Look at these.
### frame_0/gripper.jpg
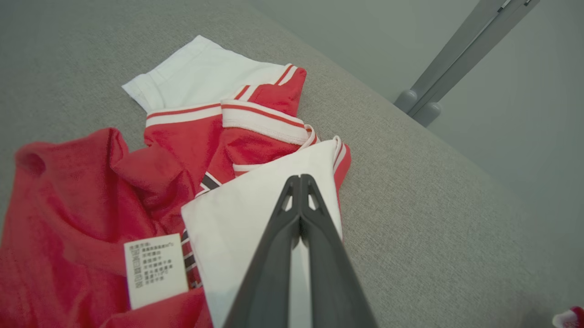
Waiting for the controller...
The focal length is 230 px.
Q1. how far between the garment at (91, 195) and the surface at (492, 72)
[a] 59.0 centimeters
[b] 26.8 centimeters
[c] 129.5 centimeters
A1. a

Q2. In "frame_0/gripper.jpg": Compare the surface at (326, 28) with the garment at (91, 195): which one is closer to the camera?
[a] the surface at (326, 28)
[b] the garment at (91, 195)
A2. b

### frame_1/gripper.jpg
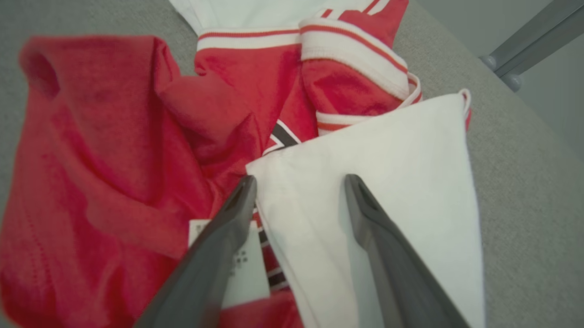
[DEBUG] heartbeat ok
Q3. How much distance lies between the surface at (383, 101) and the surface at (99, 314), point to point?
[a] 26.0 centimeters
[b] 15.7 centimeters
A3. b

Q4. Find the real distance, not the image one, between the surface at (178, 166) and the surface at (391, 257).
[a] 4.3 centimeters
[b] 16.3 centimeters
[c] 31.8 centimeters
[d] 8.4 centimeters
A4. d

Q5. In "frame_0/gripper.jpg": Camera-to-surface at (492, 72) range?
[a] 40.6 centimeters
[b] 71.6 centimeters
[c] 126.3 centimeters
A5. a

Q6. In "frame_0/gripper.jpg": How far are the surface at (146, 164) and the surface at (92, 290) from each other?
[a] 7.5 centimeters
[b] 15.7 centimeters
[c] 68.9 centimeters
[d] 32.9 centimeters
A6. a

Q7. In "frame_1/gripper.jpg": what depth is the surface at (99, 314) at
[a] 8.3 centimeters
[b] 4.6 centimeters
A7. a

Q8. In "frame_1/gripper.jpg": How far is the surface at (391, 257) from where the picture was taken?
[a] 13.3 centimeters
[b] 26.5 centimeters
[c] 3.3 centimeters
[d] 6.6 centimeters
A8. d

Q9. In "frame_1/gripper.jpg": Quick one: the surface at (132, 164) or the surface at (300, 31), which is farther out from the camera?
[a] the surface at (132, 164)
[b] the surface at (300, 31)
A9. b

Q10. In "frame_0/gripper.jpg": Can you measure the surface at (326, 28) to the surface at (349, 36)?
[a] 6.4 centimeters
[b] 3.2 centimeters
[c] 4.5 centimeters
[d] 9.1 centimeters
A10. a

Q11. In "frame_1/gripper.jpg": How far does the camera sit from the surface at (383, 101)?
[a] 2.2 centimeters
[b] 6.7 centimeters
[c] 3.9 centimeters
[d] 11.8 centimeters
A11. d

